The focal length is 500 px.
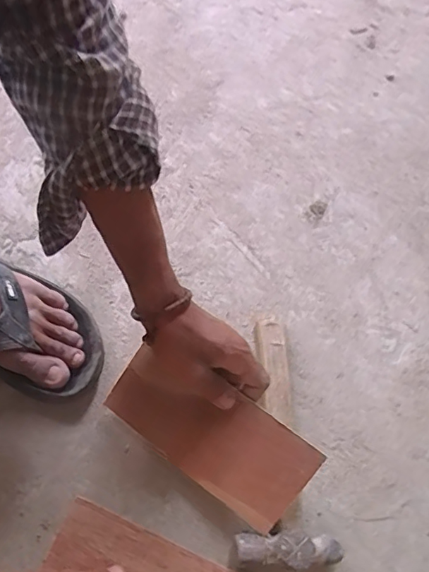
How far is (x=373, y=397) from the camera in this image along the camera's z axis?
1.788 feet

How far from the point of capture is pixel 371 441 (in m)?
0.52

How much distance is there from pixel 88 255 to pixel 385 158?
394mm

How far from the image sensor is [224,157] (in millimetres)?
671

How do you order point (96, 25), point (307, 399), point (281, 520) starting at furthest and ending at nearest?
point (307, 399), point (281, 520), point (96, 25)

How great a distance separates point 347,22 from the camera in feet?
2.69

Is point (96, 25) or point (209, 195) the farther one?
point (209, 195)

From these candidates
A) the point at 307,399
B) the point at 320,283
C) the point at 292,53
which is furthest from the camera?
the point at 292,53

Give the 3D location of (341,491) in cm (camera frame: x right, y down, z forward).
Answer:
(12.5, 20.7, 48.6)

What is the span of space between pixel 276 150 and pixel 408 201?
0.565 ft

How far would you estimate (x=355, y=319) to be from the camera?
58.1 centimetres

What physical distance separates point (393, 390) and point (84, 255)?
371 mm

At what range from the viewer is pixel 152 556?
42.1 centimetres

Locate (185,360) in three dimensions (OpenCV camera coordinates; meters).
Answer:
(-0.025, 0.065, 0.418)

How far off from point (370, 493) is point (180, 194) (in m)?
0.40

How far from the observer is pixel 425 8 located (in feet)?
2.81

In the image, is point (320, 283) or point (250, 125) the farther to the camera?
point (250, 125)

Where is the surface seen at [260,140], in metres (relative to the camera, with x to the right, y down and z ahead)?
(0.051, -0.174, 0.690)

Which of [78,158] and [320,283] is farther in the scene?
[320,283]

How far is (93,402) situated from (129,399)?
1.84 inches

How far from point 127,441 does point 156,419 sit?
4.7 centimetres

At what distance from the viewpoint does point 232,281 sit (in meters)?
0.59

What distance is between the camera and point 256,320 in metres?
0.56
